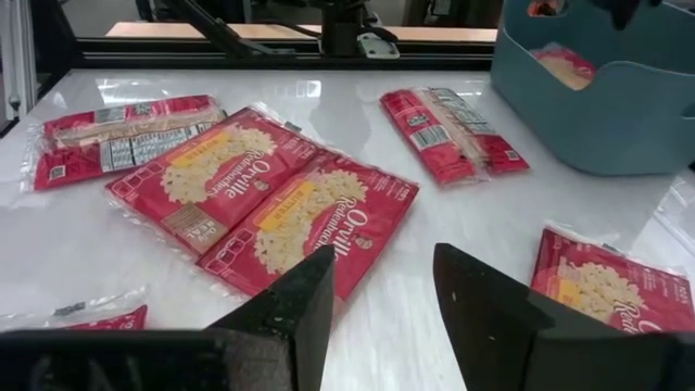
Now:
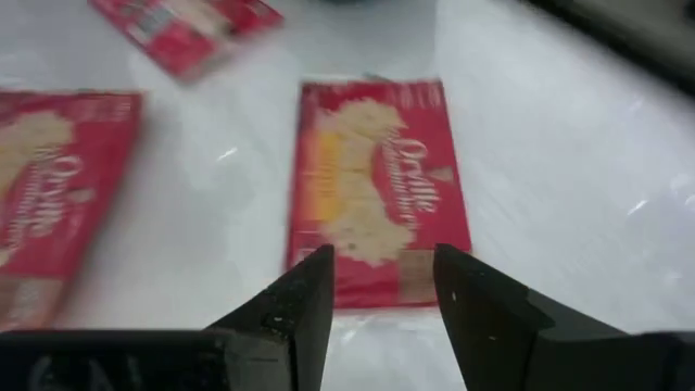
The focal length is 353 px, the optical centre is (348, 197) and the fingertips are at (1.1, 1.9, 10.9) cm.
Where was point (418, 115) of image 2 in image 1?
[659, 301]
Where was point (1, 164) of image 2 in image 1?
[316, 197]
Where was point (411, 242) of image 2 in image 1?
out of view
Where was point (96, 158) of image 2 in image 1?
[377, 219]
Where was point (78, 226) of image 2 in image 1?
[359, 266]
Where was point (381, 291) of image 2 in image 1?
out of view
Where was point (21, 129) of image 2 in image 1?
[333, 179]
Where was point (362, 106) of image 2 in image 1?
[603, 272]
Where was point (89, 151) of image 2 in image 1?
[374, 213]
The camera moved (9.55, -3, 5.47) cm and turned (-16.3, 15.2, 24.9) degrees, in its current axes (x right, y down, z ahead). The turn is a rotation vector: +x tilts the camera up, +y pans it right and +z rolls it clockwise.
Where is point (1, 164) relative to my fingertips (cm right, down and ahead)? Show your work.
Same point in image 1: (316, 197)
Lens distortion: small
Without the rotation = (316, 197) rotated by (16.3, -15.2, -24.9) degrees = (197, 130)
Disparity in x = 197 - 1 = 196 px
Pixels from centre = 197 - 348 = -151 px
Depth = (focal length * move right - pixels from centre * move ahead) / disparity = (353 * 9.55 - (-151) * 5.47) / 196 = (3371.15 - (-825.97)) / 196 = 4197.12 / 196 = 21.4 cm
Right of the camera: about -21.3 cm
Down from the camera: about -2.0 cm
From the fingertips = (right, down, depth) - fingertips = (-21.3, -2.0, 21.4) - (1.1, 1.9, 10.9) = (-22.4, -3.9, 10.5) cm
Would the fingertips close on that exact spot? no
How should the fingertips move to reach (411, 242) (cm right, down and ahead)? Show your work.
Same point in image 1: out of view, so can't triangulate
Depth: about 19.0 cm
Right of the camera = (x - centre x) * depth / focal length = (411 - 348) * 19.0 / 353 = 3.4 cm
Down from the camera = (y - centre y) * depth / focal length = (242 - 197) * 19.0 / 353 = 2.4 cm
From the fingertips = (right, down, depth) - fingertips = (3.4, 2.4, 19.0) - (1.1, 1.9, 10.9) = (2.3, 0.5, 8.1) cm
Would the fingertips close on that exact spot? no
